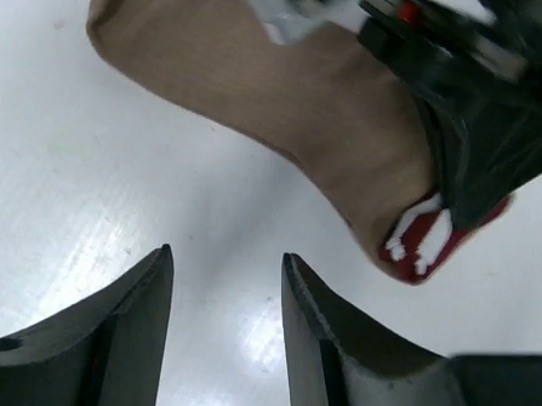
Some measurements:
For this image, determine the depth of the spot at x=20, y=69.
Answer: ~23.9 cm
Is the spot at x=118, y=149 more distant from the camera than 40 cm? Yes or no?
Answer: no
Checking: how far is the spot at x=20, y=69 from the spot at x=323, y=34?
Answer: ~16.3 cm
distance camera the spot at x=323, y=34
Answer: ~26.5 cm
